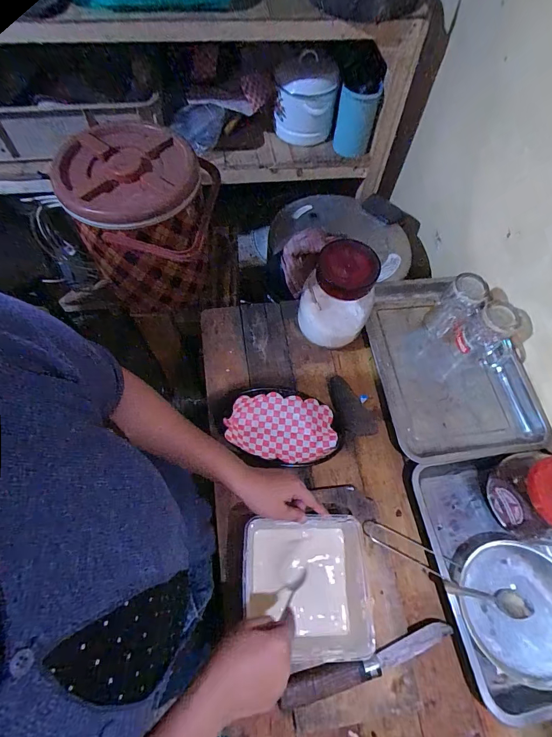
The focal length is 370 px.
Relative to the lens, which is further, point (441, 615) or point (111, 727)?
point (441, 615)

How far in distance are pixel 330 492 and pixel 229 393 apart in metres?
0.255

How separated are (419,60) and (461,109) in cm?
15.2

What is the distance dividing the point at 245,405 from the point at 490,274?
592mm

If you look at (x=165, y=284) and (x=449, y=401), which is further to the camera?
(x=165, y=284)

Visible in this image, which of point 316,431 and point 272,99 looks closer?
point 316,431

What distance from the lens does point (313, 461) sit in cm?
62.2

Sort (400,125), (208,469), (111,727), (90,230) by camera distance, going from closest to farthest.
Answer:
(111,727), (208,469), (90,230), (400,125)

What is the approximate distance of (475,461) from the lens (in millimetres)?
660

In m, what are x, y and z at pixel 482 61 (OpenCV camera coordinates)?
(0.441, -0.656, 0.784)

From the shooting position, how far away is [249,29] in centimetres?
83.7

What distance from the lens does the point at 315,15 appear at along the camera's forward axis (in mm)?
781

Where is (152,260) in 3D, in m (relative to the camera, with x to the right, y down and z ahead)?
(-0.258, -0.225, 0.762)

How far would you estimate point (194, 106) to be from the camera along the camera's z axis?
1.072m

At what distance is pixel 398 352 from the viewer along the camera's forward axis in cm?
73.6

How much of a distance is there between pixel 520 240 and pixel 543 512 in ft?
1.690

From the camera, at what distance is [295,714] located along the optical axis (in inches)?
19.32

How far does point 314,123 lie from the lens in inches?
40.77

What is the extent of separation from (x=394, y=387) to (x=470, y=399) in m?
0.152

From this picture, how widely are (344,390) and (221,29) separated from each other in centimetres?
91.2

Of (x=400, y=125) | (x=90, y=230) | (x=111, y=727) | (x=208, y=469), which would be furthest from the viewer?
(x=400, y=125)

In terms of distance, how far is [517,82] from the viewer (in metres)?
0.731

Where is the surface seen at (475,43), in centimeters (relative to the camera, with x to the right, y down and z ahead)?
(43.8, -71.0, 80.2)
